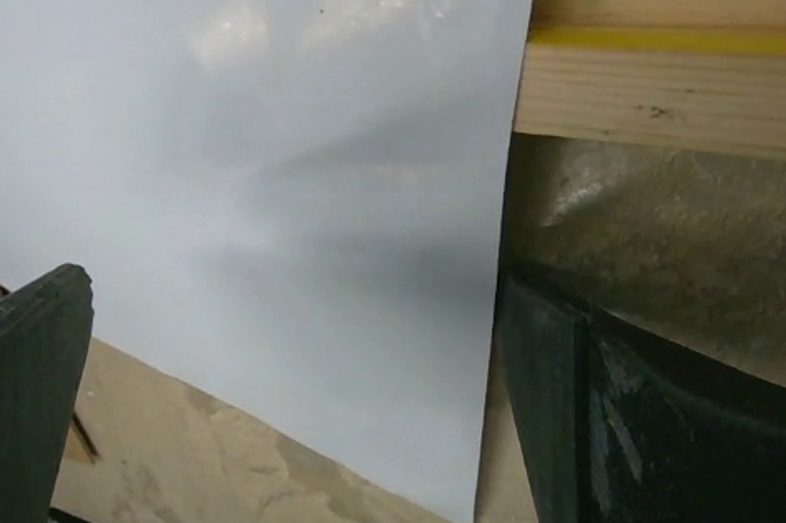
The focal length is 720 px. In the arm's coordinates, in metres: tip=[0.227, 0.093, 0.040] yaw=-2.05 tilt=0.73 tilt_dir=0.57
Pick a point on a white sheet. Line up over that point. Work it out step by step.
White sheet: at (147, 9)
Going straight down, the gripper lands at: (365, 219)
Offset right in the picture ≈ -0.063 m
Offset up in the picture ≈ 0.038 m
Picture right, in the arm's axes = (cos(yaw), sin(yaw)) = (cos(-2.05), sin(-2.05)) = (-0.461, -0.887)
Picture up, in the arm's axes = (-sin(yaw), cos(yaw)) = (0.887, -0.461)
Move = offset right · picture right + offset up · picture up = -0.063 · (-0.461, -0.887) + 0.038 · (0.887, -0.461) = (0.063, 0.038) m
New position = tip + move = (0.227, 0.093) + (0.063, 0.038) = (0.290, 0.131) m
Length of the move = √(0.063² + 0.038²) = 0.074 m
Already lined up (within 0.02 m)? 0.074 ≥ 0.02, so no
